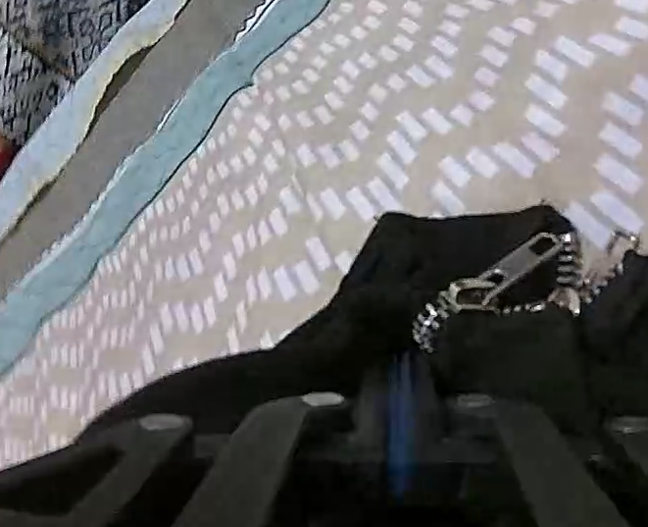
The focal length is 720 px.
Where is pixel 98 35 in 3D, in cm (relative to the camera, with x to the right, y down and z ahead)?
(-22.1, -21.3, 65.8)

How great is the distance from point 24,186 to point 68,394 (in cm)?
34.2

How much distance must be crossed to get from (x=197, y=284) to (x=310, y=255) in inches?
2.33

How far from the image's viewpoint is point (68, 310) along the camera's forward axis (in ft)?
1.14

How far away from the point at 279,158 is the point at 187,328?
70 mm

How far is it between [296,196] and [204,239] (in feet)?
0.17

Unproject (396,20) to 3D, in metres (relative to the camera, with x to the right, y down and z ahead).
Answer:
(0.026, -0.091, 0.262)

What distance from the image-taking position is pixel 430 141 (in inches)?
8.05

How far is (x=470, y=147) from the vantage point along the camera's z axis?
0.19 metres

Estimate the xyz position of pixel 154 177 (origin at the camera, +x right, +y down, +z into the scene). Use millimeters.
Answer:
(-87, -43, 367)

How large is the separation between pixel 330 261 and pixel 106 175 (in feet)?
0.91

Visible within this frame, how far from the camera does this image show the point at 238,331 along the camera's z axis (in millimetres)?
221

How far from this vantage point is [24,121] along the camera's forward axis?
67.3 cm

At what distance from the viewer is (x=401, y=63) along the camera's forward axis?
0.24 metres

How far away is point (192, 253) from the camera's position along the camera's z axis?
0.27 m

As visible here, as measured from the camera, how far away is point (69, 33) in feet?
2.17

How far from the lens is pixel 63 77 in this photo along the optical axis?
0.67 m

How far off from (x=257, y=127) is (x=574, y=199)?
0.17 metres
